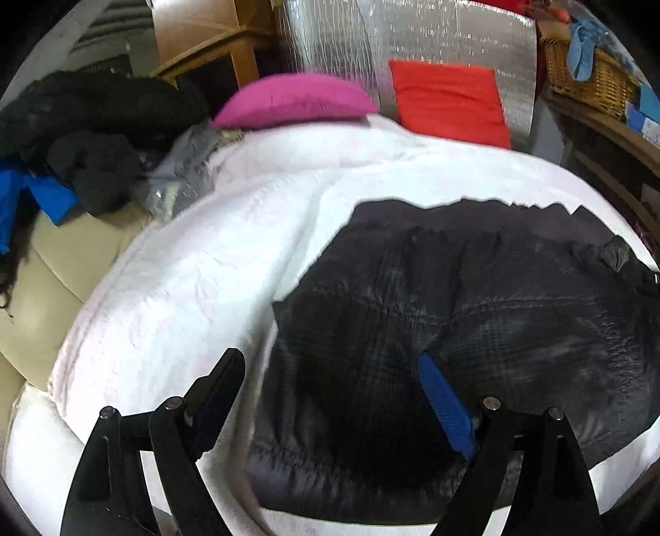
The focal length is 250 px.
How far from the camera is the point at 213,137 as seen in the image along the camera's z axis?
0.530m

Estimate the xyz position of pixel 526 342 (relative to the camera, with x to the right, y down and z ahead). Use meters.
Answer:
(0.128, 0.038, 0.123)

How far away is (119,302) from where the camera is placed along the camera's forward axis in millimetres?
313

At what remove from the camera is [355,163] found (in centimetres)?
51.6

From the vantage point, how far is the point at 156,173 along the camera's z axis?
0.433 metres

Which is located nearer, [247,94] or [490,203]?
[490,203]

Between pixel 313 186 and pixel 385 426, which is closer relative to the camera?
pixel 385 426

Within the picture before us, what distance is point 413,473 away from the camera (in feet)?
0.310

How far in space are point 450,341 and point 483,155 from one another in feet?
1.933

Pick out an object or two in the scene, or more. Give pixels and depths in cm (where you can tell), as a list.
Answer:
- red cushion (449,101): 60.3 cm
- wicker basket (606,86)
- magenta pillow (297,101): 46.5 cm
- dark padded jacket (433,330): 15.2 cm
- blue garment (49,193)
- white quilted bedspread (198,264): 32.7 cm

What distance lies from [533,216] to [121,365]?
1.859 ft

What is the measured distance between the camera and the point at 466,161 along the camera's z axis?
0.461 m

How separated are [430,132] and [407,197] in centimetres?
46.3

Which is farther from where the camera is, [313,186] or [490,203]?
[313,186]

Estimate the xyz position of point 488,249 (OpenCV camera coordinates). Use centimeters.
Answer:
(14.3, -3.0, 19.3)

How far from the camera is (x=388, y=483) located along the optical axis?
94 mm

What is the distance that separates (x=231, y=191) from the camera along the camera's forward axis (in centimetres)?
51.8

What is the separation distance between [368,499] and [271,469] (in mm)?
56
